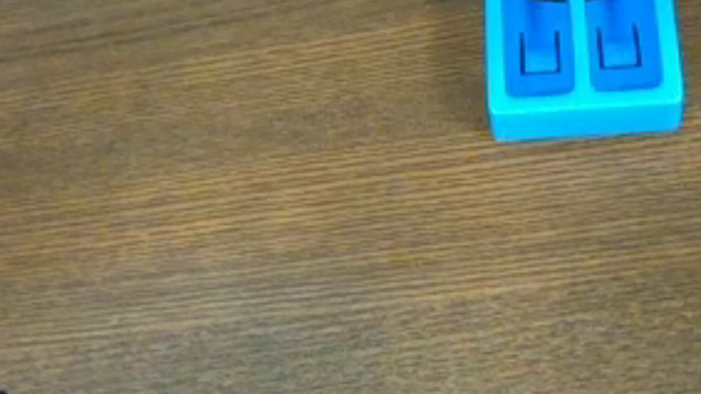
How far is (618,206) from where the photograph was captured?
0.213 metres

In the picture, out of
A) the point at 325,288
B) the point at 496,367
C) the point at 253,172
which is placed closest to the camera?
the point at 496,367

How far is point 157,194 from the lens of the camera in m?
0.252

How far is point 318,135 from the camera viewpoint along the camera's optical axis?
0.812 feet

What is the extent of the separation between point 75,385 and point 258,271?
0.058m

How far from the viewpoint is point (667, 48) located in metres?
0.207

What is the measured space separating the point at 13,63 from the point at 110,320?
11.2 cm

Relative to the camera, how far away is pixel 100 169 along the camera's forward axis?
0.858ft

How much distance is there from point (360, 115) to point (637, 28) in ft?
0.281

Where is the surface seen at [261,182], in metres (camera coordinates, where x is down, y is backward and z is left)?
(-0.005, -0.245, 0.026)

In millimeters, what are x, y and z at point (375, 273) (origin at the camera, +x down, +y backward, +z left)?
(21, -222, -7)

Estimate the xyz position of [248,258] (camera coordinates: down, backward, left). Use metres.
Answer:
(0.017, -0.234, 0.028)

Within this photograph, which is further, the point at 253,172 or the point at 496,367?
the point at 253,172

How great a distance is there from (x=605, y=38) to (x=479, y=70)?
40mm

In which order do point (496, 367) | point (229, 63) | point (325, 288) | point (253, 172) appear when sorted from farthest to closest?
point (229, 63) → point (253, 172) → point (325, 288) → point (496, 367)

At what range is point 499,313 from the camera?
0.684ft

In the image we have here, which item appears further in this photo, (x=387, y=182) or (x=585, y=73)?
(x=387, y=182)

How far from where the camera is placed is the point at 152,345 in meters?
0.230

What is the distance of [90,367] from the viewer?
0.231 metres

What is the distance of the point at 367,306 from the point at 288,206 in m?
0.040

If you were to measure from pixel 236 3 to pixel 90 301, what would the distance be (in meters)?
0.110

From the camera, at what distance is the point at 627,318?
199 mm
